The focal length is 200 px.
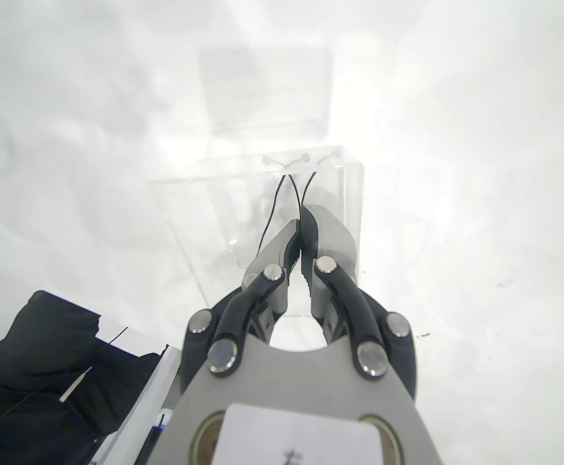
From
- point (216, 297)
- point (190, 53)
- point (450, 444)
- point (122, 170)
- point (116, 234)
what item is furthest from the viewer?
point (450, 444)

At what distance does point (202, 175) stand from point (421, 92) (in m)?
0.130

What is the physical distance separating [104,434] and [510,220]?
1.095 meters

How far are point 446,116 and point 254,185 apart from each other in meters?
0.111

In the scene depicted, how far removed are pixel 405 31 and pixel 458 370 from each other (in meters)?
0.290

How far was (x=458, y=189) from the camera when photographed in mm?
117

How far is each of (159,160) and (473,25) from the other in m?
0.173

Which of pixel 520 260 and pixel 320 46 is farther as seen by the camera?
pixel 520 260

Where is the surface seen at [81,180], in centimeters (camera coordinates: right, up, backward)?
(-14.7, 2.5, -13.2)

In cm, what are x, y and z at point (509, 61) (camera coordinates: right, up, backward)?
(9.6, 7.1, -8.9)

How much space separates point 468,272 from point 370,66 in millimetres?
152

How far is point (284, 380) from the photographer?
55 millimetres

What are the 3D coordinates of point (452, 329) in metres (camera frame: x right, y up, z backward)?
(0.136, -0.099, -0.174)

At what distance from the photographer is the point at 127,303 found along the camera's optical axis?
18.9 centimetres

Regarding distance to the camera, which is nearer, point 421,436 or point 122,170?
point 421,436

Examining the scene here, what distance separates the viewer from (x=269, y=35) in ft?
0.298

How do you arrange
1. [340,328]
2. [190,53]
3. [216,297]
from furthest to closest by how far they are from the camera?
[216,297] → [190,53] → [340,328]

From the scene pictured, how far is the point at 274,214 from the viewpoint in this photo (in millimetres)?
134

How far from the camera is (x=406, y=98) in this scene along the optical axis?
0.098 meters

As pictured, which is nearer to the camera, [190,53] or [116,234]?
[190,53]

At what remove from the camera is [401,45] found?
8.9 centimetres

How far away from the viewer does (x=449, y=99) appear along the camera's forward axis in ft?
0.318

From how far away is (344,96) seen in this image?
0.327 ft
